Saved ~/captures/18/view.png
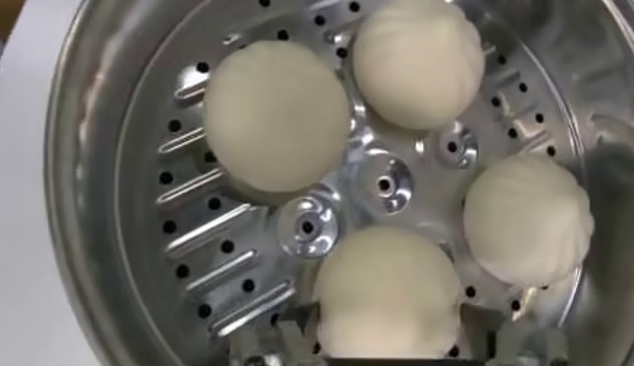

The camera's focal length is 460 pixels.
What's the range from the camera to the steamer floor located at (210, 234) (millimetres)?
247 millimetres
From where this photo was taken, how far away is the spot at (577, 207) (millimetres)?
236 millimetres
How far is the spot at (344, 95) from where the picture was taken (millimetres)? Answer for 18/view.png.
251 millimetres
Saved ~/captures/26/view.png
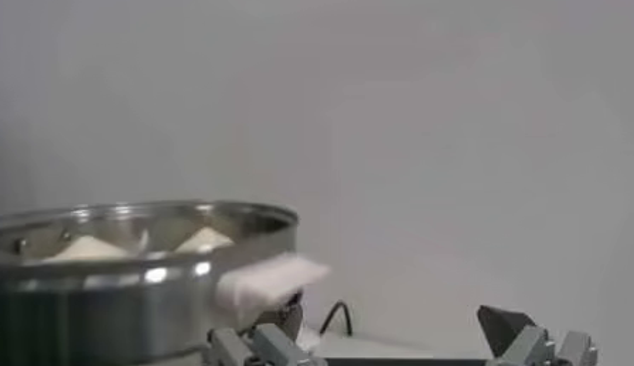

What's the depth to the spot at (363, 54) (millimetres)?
624 millimetres
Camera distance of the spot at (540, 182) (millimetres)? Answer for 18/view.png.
242 millimetres
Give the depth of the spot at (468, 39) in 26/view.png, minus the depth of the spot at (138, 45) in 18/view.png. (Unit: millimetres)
317 millimetres
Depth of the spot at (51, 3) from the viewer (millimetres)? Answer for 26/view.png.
972 millimetres
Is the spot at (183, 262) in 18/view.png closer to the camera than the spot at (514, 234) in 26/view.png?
yes
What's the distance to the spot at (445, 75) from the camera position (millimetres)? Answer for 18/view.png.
251 millimetres
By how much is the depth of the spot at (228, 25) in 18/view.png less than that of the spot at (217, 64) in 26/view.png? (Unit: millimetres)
495 millimetres
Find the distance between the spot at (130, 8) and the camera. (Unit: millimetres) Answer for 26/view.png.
854 millimetres
